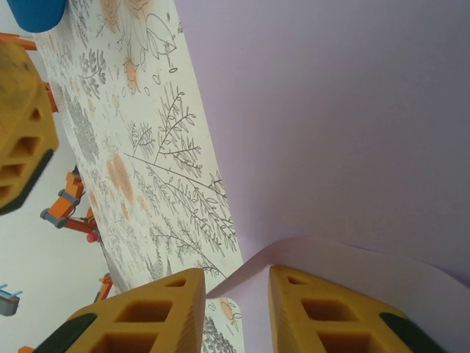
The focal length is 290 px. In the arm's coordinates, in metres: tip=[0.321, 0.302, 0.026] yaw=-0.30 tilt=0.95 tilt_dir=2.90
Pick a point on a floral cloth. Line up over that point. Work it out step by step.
Floral cloth: at (116, 54)
Going straight down, the gripper lands at: (267, 263)
Offset right in the image ≈ -0.131 m
Offset up in the image ≈ 0.057 m
Image right, in the arm's axes = (cos(yaw), sin(yaw)) = (cos(-0.30), sin(-0.30)) = (0.955, -0.296)
Image up, in the arm's axes = (-sin(yaw), cos(yaw)) = (0.296, 0.955)
Move = offset right × image right + offset up × image up = -0.131 × (0.955, -0.296) + 0.057 × (0.296, 0.955) = (-0.108, 0.093) m
New position = tip + move = (0.321, 0.302) + (-0.108, 0.093) = (0.213, 0.395) m
Distance to move = √((-0.108)² + 0.093²) = 0.143 m
Lined up before the move (within 0.02 m)? 0.143 ≥ 0.02, so no
